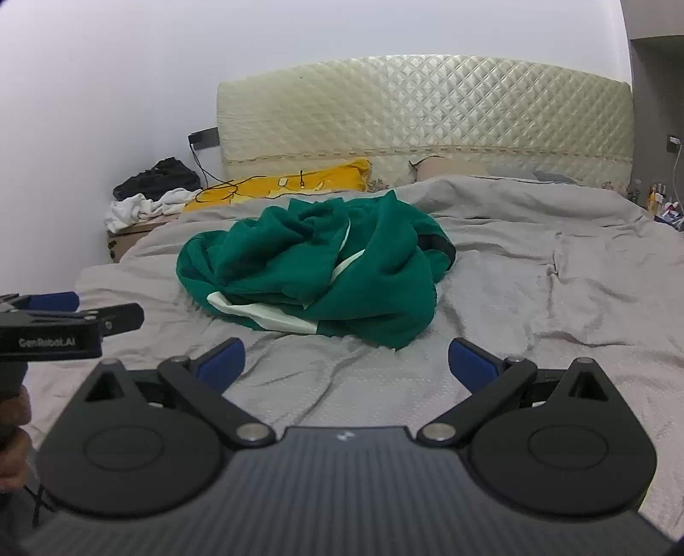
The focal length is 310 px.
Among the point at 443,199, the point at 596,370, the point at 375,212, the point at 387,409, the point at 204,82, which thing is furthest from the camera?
the point at 204,82

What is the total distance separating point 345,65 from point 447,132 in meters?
0.457

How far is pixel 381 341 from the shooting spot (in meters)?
0.366

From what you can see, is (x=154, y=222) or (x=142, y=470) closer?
(x=142, y=470)

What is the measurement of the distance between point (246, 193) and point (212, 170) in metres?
0.450

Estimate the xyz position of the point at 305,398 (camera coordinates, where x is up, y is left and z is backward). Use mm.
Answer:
(-146, 47, -310)

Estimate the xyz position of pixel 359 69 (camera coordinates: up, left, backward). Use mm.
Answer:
(709, -40, -1004)

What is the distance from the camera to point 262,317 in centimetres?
40.5

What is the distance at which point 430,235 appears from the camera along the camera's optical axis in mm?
568

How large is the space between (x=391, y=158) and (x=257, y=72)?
2.220 feet

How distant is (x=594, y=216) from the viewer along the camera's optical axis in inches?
27.21

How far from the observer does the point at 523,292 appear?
1.482ft

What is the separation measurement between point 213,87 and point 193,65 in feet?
0.571

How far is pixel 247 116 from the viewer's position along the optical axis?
3.637ft

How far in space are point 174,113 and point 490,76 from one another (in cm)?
138.6

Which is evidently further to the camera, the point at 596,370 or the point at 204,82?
the point at 204,82

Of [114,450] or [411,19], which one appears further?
[411,19]

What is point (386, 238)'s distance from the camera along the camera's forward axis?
368 mm

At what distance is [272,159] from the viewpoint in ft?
3.815

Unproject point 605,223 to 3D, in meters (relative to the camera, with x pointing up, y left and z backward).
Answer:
(0.110, -0.740, -0.675)

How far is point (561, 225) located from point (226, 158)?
122.7 centimetres

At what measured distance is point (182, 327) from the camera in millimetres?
452

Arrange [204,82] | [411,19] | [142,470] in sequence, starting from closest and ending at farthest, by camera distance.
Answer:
[142,470]
[411,19]
[204,82]
